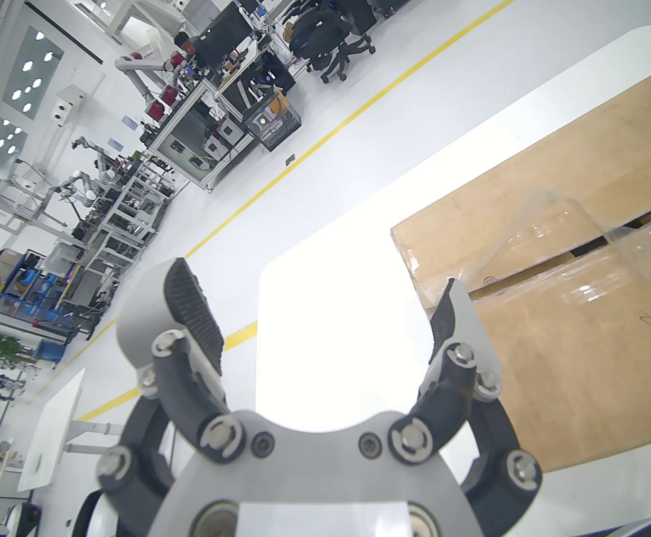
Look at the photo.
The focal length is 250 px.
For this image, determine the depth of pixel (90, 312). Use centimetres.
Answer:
396.7 cm
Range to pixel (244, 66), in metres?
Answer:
2.460 m
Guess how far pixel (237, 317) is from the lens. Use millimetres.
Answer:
1748 mm
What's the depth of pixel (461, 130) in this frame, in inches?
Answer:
53.3 in
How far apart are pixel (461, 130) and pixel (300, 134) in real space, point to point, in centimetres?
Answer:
168.2 cm
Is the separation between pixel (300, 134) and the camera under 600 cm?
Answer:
yes
